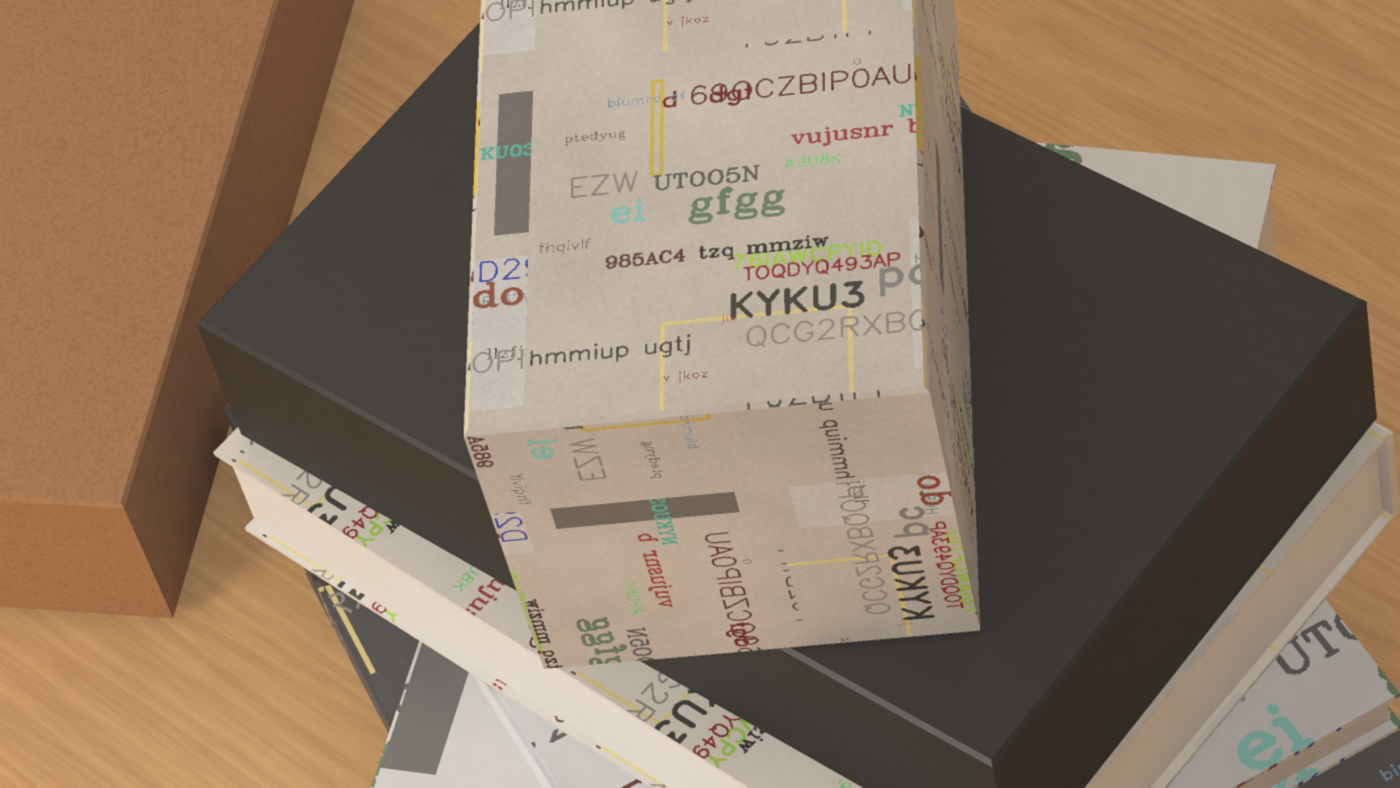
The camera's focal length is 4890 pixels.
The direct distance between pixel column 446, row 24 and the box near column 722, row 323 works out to 0.318m.
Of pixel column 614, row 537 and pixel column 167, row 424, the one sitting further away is pixel column 167, row 424.
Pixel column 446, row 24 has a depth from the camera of 1.072m.
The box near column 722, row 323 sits 0.767m from the camera.
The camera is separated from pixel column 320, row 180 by 1.051m.
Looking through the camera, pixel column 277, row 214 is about 1.034m away.
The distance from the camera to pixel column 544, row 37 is 0.809m.
